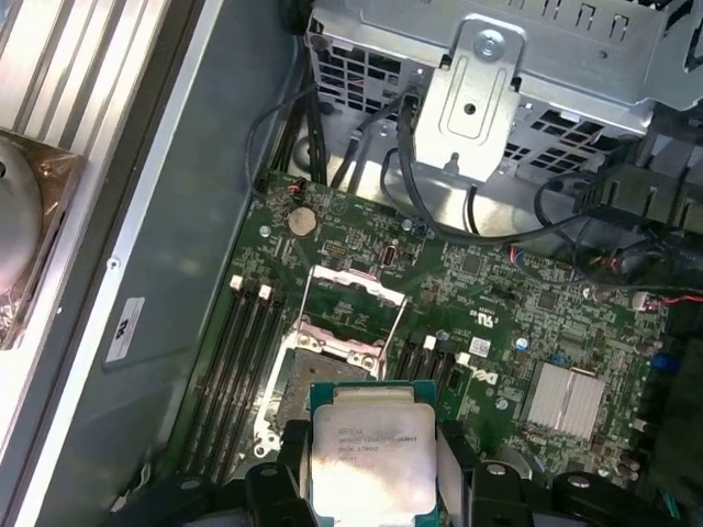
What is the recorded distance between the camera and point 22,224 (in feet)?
1.016

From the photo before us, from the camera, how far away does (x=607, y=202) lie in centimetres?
23.4

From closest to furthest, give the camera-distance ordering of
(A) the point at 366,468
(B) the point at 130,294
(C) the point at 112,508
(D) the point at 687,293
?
(A) the point at 366,468
(B) the point at 130,294
(C) the point at 112,508
(D) the point at 687,293

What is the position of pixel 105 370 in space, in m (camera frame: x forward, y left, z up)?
(0.192, 0.108, -0.045)

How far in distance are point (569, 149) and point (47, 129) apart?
15.25 inches

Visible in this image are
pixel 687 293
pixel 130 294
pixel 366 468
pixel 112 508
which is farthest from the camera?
pixel 687 293

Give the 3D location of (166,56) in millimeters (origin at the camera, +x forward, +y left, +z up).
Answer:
(164, 69, 80)

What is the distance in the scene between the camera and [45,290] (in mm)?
332

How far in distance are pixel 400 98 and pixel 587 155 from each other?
12.4 centimetres

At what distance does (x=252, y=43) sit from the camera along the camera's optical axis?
0.229 meters

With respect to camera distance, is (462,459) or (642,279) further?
(642,279)

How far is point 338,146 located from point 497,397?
0.215 meters

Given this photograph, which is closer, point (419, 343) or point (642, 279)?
point (419, 343)

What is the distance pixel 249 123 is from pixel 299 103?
74 millimetres

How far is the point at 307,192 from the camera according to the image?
31.2cm

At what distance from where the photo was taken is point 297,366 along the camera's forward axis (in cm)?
30.0

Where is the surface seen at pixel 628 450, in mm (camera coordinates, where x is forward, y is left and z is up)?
(297, -193, -125)

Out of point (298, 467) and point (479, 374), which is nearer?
point (298, 467)

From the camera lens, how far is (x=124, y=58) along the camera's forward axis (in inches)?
13.57

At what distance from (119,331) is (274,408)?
136mm

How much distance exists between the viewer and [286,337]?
30.3 cm

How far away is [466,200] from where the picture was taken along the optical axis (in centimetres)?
32.3

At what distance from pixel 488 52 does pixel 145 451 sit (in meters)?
0.317
